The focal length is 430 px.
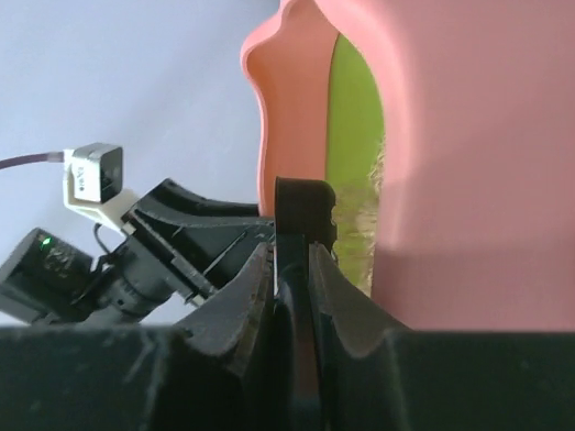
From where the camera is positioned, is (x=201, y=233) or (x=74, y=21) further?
(x=74, y=21)

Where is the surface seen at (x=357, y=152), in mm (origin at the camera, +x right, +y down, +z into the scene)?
(60, -54, 363)

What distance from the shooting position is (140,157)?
0.81m

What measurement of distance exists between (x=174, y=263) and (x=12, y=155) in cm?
59.5

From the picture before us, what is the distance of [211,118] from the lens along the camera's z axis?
0.84 metres

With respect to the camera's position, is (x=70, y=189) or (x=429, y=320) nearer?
(x=429, y=320)

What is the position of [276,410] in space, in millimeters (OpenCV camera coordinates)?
(-2, 37, 83)

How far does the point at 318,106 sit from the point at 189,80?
0.56m

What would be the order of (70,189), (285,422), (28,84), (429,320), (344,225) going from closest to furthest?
(285,422) < (429,320) < (70,189) < (344,225) < (28,84)

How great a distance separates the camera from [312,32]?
294mm

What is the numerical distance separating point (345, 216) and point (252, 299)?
28.7cm

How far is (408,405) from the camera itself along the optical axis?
0.105 ft

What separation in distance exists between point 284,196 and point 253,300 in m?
0.09

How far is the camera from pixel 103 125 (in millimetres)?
793

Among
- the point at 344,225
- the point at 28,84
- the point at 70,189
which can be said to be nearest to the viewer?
the point at 70,189

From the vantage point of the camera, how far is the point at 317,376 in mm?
84

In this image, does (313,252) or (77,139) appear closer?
(313,252)

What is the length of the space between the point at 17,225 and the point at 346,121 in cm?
67.8

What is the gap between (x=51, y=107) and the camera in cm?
77.1

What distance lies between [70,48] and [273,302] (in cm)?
83.6

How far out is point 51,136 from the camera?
77.3 centimetres

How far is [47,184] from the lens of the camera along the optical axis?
0.77m

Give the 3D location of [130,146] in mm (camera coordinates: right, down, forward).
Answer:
(-295, -130, 805)
